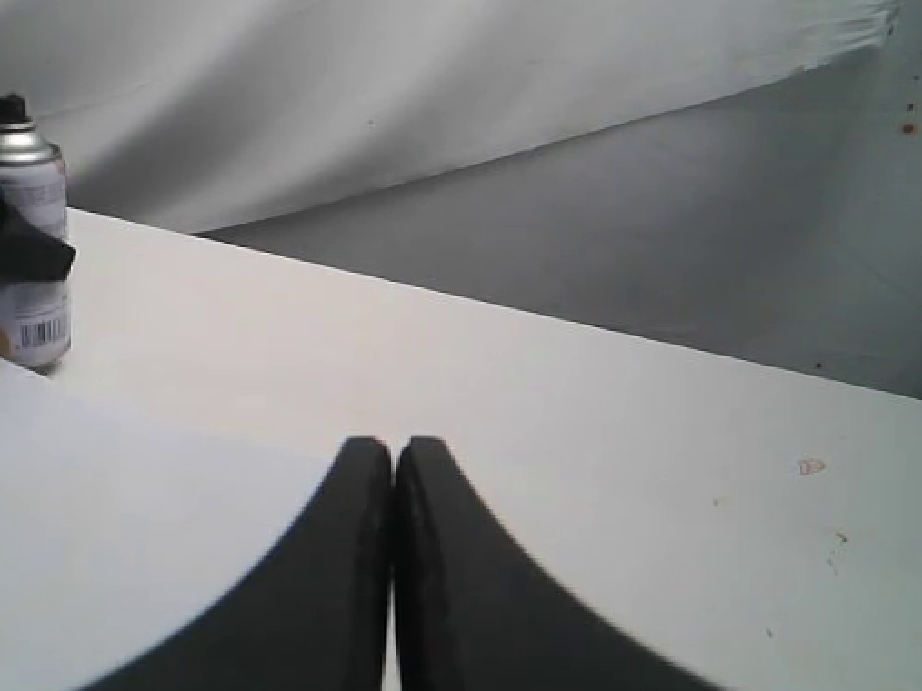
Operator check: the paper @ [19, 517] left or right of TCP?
left
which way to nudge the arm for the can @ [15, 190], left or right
left
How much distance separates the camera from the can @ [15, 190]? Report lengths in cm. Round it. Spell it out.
fifty centimetres
